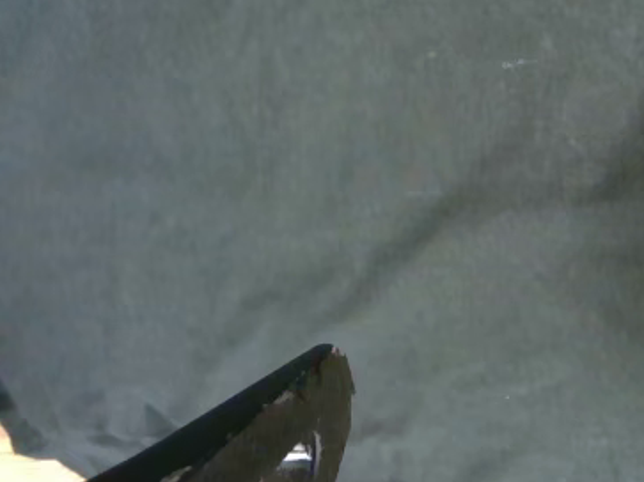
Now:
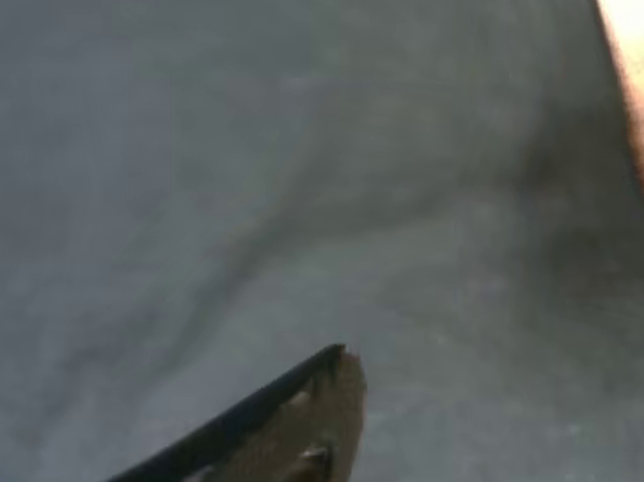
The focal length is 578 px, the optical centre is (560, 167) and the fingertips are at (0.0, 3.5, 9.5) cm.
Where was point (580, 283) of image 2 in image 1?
out of view
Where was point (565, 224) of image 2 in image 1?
out of view
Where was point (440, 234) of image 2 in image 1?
[616, 220]
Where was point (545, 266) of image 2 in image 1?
out of view
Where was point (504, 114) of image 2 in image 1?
out of view
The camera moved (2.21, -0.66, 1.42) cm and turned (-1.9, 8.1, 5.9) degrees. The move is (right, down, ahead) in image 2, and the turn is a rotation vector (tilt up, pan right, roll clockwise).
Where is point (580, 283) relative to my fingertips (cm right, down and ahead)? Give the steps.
In image 1: out of view, so can't triangulate
Depth by eye: about 17.8 cm
Right of the camera = (x - centre x) * depth / focal length = (580 - 560) * 17.8 / 578 = 0.6 cm
Down from the camera = (y - centre y) * depth / focal length = (283 - 167) * 17.8 / 578 = 3.6 cm
From the fingertips = (right, down, depth) - fingertips = (0.6, 3.6, 17.8) - (0.0, 3.5, 9.5) = (0.6, 0.1, 8.3) cm
Is that point where the fingertips would close? no
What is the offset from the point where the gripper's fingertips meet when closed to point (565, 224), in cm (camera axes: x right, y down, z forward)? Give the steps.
In image 1: out of view, so can't triangulate
Depth by eye: about 17.0 cm
Right of the camera = (x - centre x) * depth / focal length = (565 - 560) * 17.0 / 578 = 0.1 cm
Down from the camera = (y - centre y) * depth / focal length = (224 - 167) * 17.0 / 578 = 1.7 cm
From the fingertips = (right, down, depth) - fingertips = (0.1, 1.7, 17.0) - (0.0, 3.5, 9.5) = (0.1, -1.8, 7.5) cm
Is that point where the fingertips would close? no
